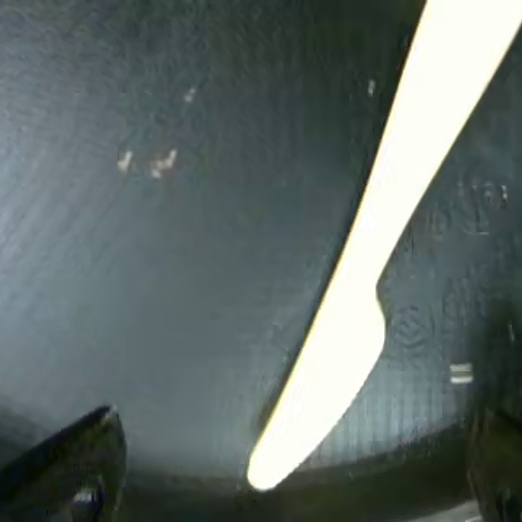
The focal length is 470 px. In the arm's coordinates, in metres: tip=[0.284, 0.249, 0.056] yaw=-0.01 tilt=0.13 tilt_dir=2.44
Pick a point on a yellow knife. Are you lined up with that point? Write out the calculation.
Yellow knife: pixel (390, 218)
Going straight down, the gripper lands at: (319, 301)
Offset right in the picture ≈ 0.022 m
Offset up in the picture ≈ 0.028 m
Picture right, in the arm's axes = (cos(yaw), sin(yaw)) = (cos(-0.01), sin(-0.01)) = (1.000, -0.010)
Picture up, in the arm's axes = (-sin(yaw), cos(yaw)) = (0.010, 1.000)
Move = offset right * picture right + offset up * picture up = 0.022 * (1.000, -0.010) + 0.028 * (0.010, 1.000) = (0.022, 0.028) m
New position = tip + move = (0.284, 0.249) + (0.022, 0.028) = (0.306, 0.277) m
Distance to move = sqrt(0.022^2 + 0.028^2) = 0.036 m
Lined up (within 0.02 m)? 0.036 >= 0.02, so no
